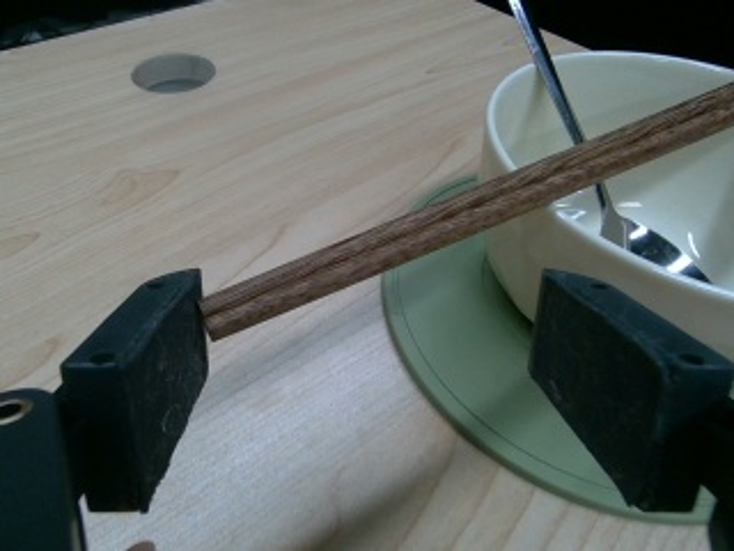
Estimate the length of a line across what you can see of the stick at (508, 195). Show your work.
True size ≈ 1.0 cm
Opposite edges: (501, 177), (516, 215)
Apparent size = √((516 − 501)² + (215 − 177)²) = 41 px
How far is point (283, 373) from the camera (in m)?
0.17
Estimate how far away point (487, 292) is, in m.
0.19
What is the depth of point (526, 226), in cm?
13.1
